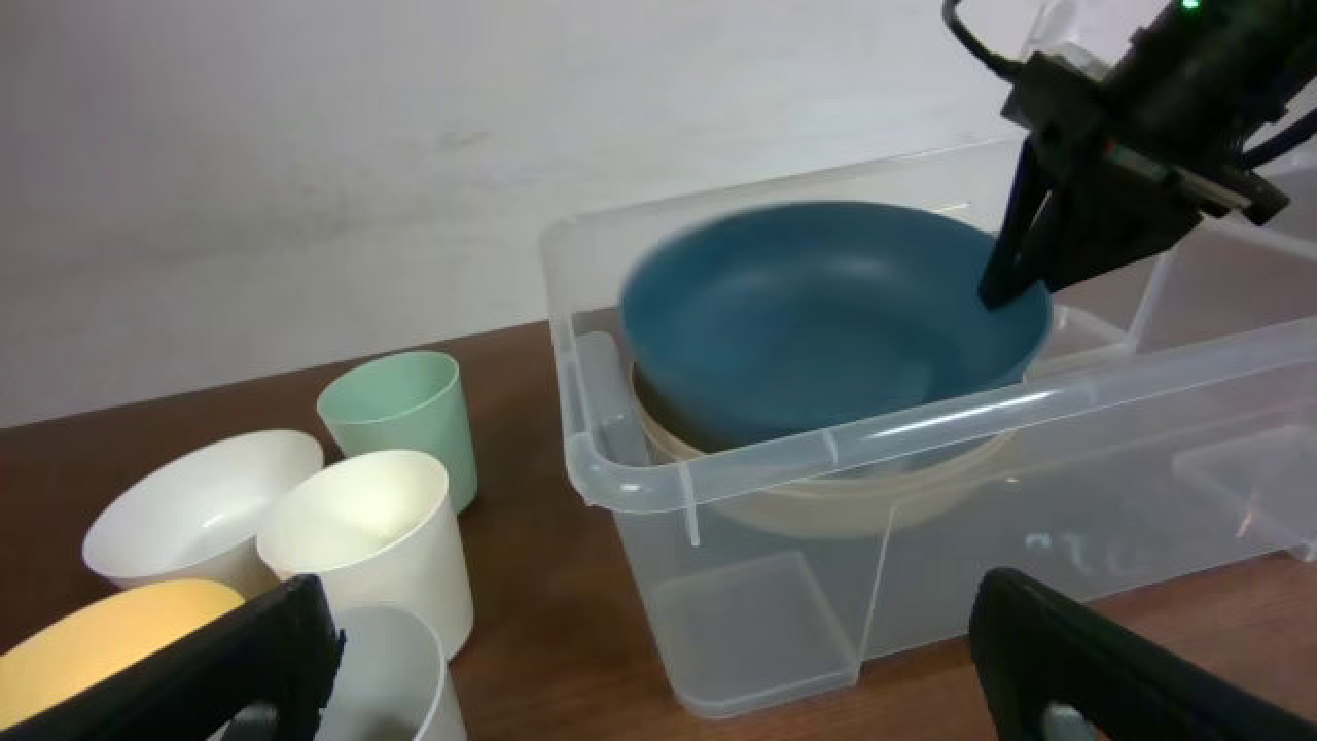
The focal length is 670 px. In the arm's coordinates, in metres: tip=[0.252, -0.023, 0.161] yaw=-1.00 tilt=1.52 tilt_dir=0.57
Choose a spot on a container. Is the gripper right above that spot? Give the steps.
Container: pixel (1141, 484)
Spot straight below the gripper: below the picture
Offset right in the picture ~ 0.168 m
Offset up in the picture ~ 0.130 m
Picture right, in the arm's axes = (cos(yaw), sin(yaw)) = (cos(-1.00), sin(-1.00)) = (0.540, -0.841)
Picture up, in the arm's axes = (-sin(yaw), cos(yaw)) = (0.841, 0.540)
Move = offset right * picture right + offset up * picture up = 0.168 * (0.540, -0.841) + 0.130 * (0.841, 0.540) = (0.200, -0.071) m
Target = tip + move = (0.252, -0.023) + (0.200, -0.071) = (0.452, -0.094) m
Distance to move = sqrt(0.200**2 + (-0.071)**2) = 0.212 m
Lined up (within 0.02 m)? 0.212 >= 0.02, so no
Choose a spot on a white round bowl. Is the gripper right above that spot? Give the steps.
White round bowl: pixel (175, 527)
Spot straight below the gripper: below the picture
Offset right in the picture ~ -0.314 m
Offset up in the picture ~ 0.236 m
Picture right, in the arm's axes = (cos(yaw), sin(yaw)) = (cos(-1.00), sin(-1.00)) = (0.540, -0.841)
Picture up, in the arm's axes = (-sin(yaw), cos(yaw)) = (0.841, 0.540)
Move = offset right * picture right + offset up * picture up = -0.314 * (0.540, -0.841) + 0.236 * (0.841, 0.540) = (0.029, 0.392) m
Target = tip + move = (0.252, -0.023) + (0.029, 0.392) = (0.281, 0.369) m
Distance to move = sqrt(0.029**2 + 0.392**2) = 0.393 m
Lined up (within 0.02 m)? 0.393 >= 0.02, so no
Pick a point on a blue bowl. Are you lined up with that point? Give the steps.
Blue bowl: pixel (807, 320)
Spot straight below the gripper: below the picture
Offset right in the picture ~ 0.070 m
Offset up in the picture ~ 0.266 m
Picture right, in the arm's axes = (cos(yaw), sin(yaw)) = (cos(-1.00), sin(-1.00)) = (0.540, -0.841)
Picture up, in the arm's axes = (-sin(yaw), cos(yaw)) = (0.841, 0.540)
Move = offset right * picture right + offset up * picture up = 0.070 * (0.540, -0.841) + 0.266 * (0.841, 0.540) = (0.262, 0.085) m
Target = tip + move = (0.252, -0.023) + (0.262, 0.085) = (0.514, 0.062) m
Distance to move = sqrt(0.262**2 + 0.085**2) = 0.275 m
Lined up (within 0.02 m)? 0.275 >= 0.02, so no
